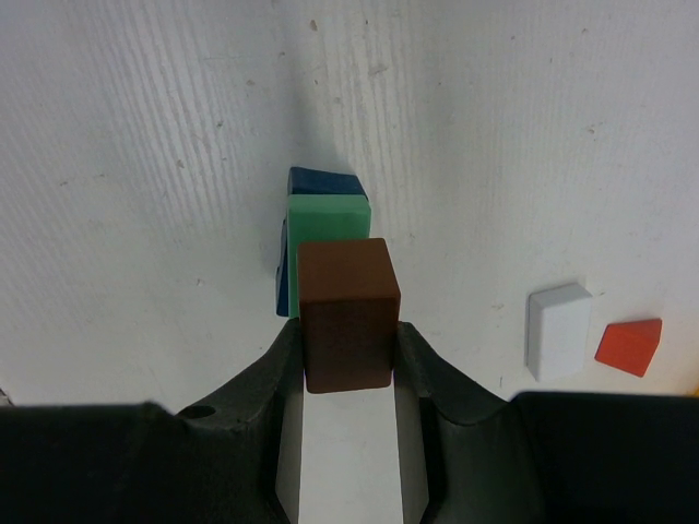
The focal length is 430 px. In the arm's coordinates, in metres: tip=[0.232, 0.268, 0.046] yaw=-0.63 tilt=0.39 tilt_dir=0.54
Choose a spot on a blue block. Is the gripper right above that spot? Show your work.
Blue block: at (304, 180)
Going straight down, the gripper lands at: (354, 320)
Gap right in the picture ≈ -0.012 m
Gap up in the picture ≈ 0.036 m
Picture right, in the arm's axes = (cos(yaw), sin(yaw)) = (cos(-0.63), sin(-0.63)) = (0.808, -0.589)
Picture up, in the arm's axes = (-sin(yaw), cos(yaw)) = (0.589, 0.808)
Move = gap right * picture right + gap up * picture up = -0.012 * (0.808, -0.589) + 0.036 * (0.589, 0.808) = (0.012, 0.036) m
Goal = tip + move = (0.232, 0.268) + (0.012, 0.036) = (0.244, 0.304) m
Distance to move = sqrt(0.012^2 + 0.036^2) = 0.038 m
Lined up (within 0.02 m)? 0.038 >= 0.02, so no
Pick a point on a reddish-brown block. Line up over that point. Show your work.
Reddish-brown block: at (347, 284)
Going straight down, the gripper lands at: (354, 320)
Gap right in the picture ≈ -0.003 m
Gap up in the picture ≈ 0.023 m
Picture right, in the arm's axes = (cos(yaw), sin(yaw)) = (cos(-0.63), sin(-0.63)) = (0.808, -0.589)
Picture up, in the arm's axes = (-sin(yaw), cos(yaw)) = (0.589, 0.808)
Move = gap right * picture right + gap up * picture up = -0.003 * (0.808, -0.589) + 0.023 * (0.589, 0.808) = (0.011, 0.020) m
Goal = tip + move = (0.232, 0.268) + (0.011, 0.020) = (0.243, 0.288) m
Distance to move = sqrt(0.011^2 + 0.020^2) = 0.023 m
Already lined up (within 0.02 m)? 0.023 >= 0.02, so no
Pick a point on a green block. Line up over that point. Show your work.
Green block: at (319, 217)
Going straight down, the gripper lands at: (354, 320)
Gap right in the picture ≈ -0.009 m
Gap up in the picture ≈ 0.031 m
Picture right, in the arm's axes = (cos(yaw), sin(yaw)) = (cos(-0.63), sin(-0.63)) = (0.808, -0.589)
Picture up, in the arm's axes = (-sin(yaw), cos(yaw)) = (0.589, 0.808)
Move = gap right * picture right + gap up * picture up = -0.009 * (0.808, -0.589) + 0.031 * (0.589, 0.808) = (0.011, 0.030) m
Goal = tip + move = (0.232, 0.268) + (0.011, 0.030) = (0.243, 0.298) m
Distance to move = sqrt(0.011^2 + 0.030^2) = 0.032 m
Already lined up (within 0.02 m)? 0.032 >= 0.02, so no
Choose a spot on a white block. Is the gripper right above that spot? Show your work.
White block: at (559, 311)
Going straight down, the gripper lands at: (354, 320)
Gap right in the picture ≈ 0.122 m
Gap up in the picture ≈ -0.047 m (as if seen from straight overhead; perspective puts the point's pixel above the landing spot)
Picture right, in the arm's axes = (cos(yaw), sin(yaw)) = (cos(-0.63), sin(-0.63)) = (0.808, -0.589)
Picture up, in the arm's axes = (-sin(yaw), cos(yaw)) = (0.589, 0.808)
Move = gap right * picture right + gap up * picture up = 0.122 * (0.808, -0.589) + (-0.047) * (0.589, 0.808) = (0.071, -0.110) m
Goal = tip + move = (0.232, 0.268) + (0.071, -0.110) = (0.303, 0.158) m
Distance to move = sqrt(0.071^2 + (-0.110)^2) = 0.131 m
Lined up (within 0.02 m)? 0.131 >= 0.02, so no
